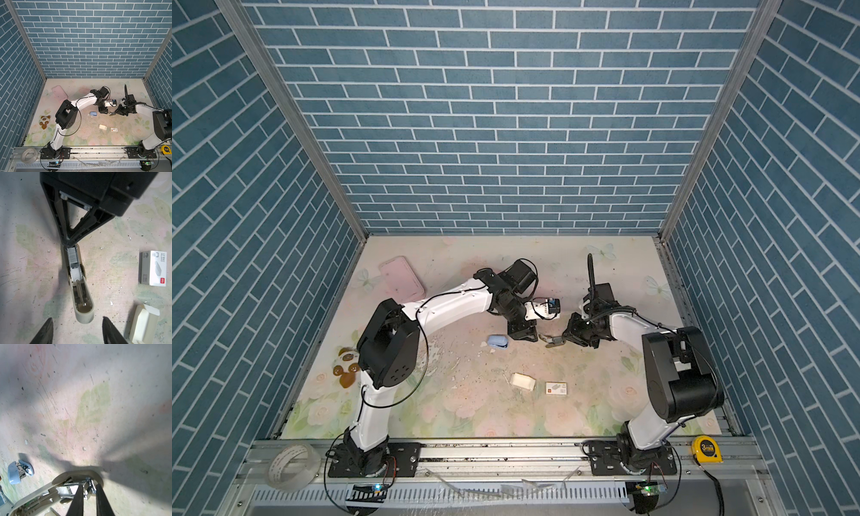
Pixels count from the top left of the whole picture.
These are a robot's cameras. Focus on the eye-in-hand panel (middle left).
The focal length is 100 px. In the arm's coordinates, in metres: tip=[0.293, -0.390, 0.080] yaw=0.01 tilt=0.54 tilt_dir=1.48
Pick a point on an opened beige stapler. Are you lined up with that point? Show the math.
Opened beige stapler: at (78, 276)
Where the gripper would land: (75, 316)
Offset right in the picture ~ 0.005 m
Offset up in the picture ~ 0.039 m
Picture right, in the arm's axes = (cos(yaw), sin(yaw)) = (cos(0.01), sin(0.01)) = (1.000, 0.010)
Picture up, in the arm's axes = (-sin(yaw), cos(yaw)) = (-0.010, 1.000)
Move = offset right * picture right + offset up * picture up = 0.005 * (1.000, 0.010) + 0.039 * (-0.010, 1.000) = (0.005, 0.039) m
New position = tip + move = (0.293, -0.390) + (0.005, 0.039) = (0.298, -0.351) m
Distance to move = sqrt(0.005**2 + 0.039**2) = 0.039 m
Lined up (within 0.02 m)? 0.039 >= 0.02, so no
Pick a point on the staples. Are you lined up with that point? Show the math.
Staples: at (72, 256)
Where the gripper would land: (75, 316)
Offset right in the picture ~ -0.002 m
Offset up in the picture ~ 0.066 m
Picture right, in the arm's axes = (cos(yaw), sin(yaw)) = (cos(0.01), sin(0.01)) = (1.000, 0.010)
Picture up, in the arm's axes = (-sin(yaw), cos(yaw)) = (-0.010, 1.000)
Move = offset right * picture right + offset up * picture up = -0.002 * (1.000, 0.010) + 0.066 * (-0.010, 1.000) = (-0.003, 0.066) m
New position = tip + move = (0.293, -0.390) + (-0.003, 0.066) = (0.290, -0.324) m
Distance to move = sqrt((-0.003)**2 + 0.066**2) = 0.066 m
Lined up (within 0.02 m)? 0.066 >= 0.02, so no
